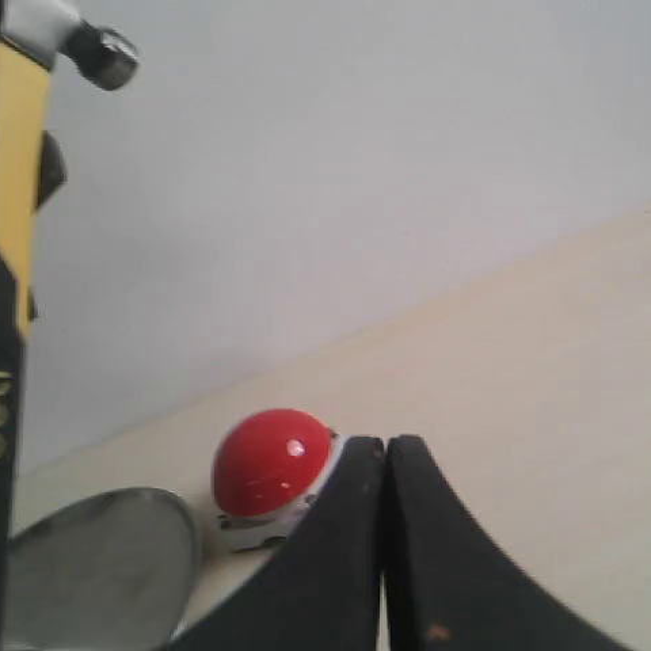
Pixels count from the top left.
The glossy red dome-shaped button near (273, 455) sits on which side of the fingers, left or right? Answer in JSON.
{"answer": "left"}
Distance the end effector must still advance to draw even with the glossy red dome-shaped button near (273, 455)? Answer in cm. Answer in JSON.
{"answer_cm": 29.1}
